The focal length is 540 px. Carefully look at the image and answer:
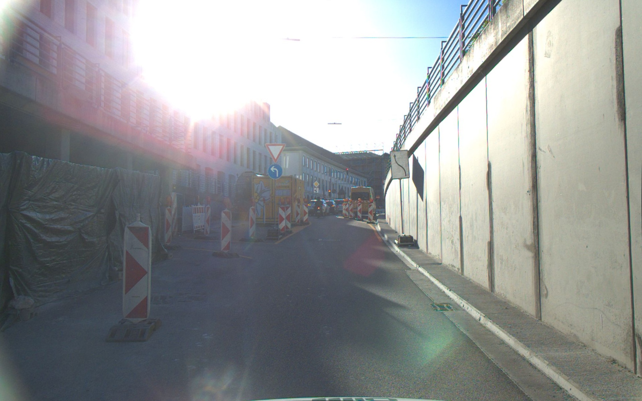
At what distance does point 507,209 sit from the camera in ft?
25.7

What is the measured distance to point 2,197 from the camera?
6.35 metres

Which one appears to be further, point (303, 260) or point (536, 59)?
point (303, 260)

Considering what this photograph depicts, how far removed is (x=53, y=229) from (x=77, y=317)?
158 centimetres

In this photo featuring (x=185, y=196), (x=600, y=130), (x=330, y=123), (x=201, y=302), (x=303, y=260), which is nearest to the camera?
(x=600, y=130)

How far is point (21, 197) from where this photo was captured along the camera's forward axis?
6.77 meters

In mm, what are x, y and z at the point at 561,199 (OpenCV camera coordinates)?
(2616, 24, 5994)

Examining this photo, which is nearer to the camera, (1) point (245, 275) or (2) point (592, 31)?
(2) point (592, 31)

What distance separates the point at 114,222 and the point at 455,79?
23.0 feet

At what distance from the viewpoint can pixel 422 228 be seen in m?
15.7

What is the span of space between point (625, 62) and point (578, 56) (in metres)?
0.91

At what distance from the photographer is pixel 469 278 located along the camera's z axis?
9960 millimetres

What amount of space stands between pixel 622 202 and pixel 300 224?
87.4 ft

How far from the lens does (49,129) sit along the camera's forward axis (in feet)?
41.5

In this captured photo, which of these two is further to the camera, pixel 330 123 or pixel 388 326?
pixel 330 123

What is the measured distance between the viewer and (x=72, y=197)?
8.35 meters

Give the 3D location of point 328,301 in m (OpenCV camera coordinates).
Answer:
(0.03, 1.51, 8.19)

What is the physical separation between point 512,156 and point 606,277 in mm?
2824

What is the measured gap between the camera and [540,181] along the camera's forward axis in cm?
657

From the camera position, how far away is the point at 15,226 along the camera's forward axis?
21.8 ft

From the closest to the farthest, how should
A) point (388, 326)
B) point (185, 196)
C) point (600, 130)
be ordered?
point (600, 130) → point (388, 326) → point (185, 196)

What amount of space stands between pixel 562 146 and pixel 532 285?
1.88 m

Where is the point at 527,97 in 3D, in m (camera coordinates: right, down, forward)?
(2.61, -1.24, 6.98)
